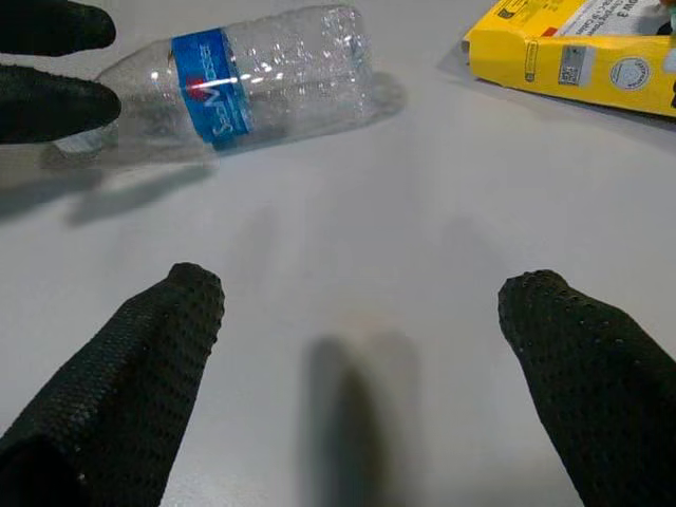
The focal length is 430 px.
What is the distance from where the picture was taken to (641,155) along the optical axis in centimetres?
18.2

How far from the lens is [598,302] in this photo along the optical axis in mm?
78

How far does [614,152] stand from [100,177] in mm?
245

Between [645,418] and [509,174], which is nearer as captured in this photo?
[645,418]

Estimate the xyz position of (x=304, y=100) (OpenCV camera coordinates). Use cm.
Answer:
(-1.6, -7.2, 20.4)

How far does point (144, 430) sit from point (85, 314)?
0.125 metres

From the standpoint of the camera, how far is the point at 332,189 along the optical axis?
0.192 metres

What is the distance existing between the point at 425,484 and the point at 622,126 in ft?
0.588

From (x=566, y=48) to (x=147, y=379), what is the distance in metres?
0.214

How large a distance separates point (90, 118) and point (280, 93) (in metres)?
0.080

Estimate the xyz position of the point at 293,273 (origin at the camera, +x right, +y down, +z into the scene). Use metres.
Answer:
(-0.018, 0.009, 0.167)

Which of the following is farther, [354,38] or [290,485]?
[354,38]

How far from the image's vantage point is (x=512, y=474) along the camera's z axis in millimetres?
117

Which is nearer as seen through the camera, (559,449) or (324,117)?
(559,449)

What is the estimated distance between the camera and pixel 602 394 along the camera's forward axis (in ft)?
0.218

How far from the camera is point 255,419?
0.135 meters

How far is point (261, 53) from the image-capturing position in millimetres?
190

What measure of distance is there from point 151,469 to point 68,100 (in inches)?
5.71

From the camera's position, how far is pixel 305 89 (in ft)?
0.654

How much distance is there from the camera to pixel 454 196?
0.181m

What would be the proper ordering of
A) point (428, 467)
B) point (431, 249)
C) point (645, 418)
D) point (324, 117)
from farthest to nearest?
point (324, 117) > point (431, 249) > point (428, 467) > point (645, 418)

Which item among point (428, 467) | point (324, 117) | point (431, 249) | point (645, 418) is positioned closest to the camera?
point (645, 418)

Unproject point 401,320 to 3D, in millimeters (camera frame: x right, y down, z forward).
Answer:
(23, 25, 149)
